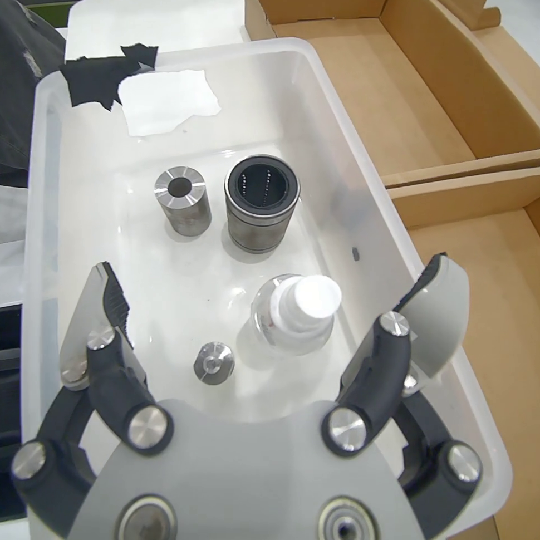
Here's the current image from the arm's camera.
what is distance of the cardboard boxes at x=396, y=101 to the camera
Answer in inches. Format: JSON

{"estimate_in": 12.3}

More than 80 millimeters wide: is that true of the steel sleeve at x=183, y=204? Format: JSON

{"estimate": false}

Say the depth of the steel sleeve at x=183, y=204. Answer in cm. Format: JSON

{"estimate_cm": 19.5}

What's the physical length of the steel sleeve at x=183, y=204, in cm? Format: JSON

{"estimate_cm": 5.9}

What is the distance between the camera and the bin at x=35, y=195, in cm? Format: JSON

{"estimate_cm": 14.2}

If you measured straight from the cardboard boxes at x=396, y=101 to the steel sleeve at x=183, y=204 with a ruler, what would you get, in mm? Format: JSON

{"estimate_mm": 289}

